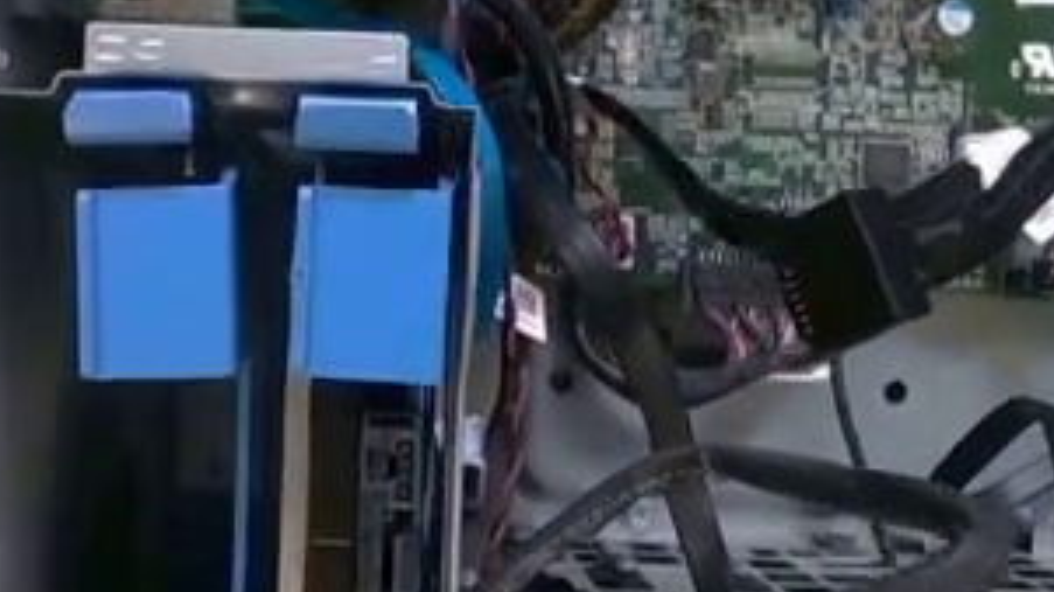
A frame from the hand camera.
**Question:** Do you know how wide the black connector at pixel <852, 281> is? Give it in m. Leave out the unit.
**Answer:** 0.030

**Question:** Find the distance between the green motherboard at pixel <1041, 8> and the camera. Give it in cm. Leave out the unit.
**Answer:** 32.1

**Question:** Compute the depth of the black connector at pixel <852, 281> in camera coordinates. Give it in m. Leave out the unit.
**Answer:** 0.298

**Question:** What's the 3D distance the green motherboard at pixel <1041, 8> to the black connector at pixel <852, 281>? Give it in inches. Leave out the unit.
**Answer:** 3.4

